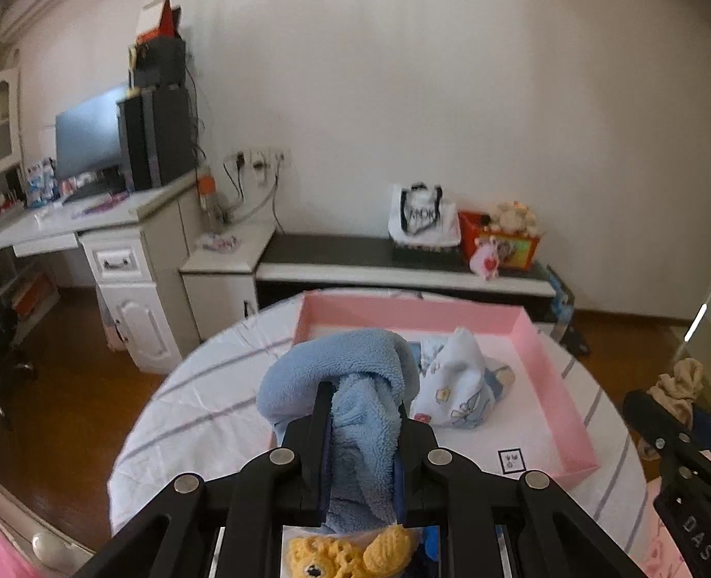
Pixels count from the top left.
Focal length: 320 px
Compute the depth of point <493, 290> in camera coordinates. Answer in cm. 121.6
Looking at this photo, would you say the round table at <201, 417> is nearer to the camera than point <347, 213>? Yes.
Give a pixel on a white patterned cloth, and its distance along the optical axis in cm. <458, 381>, 30.2 centimeters
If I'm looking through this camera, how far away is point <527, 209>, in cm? 135.9
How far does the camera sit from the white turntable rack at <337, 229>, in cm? Not found.
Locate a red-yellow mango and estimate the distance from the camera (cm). No red-yellow mango in view.
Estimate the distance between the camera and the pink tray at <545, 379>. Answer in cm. 33.1
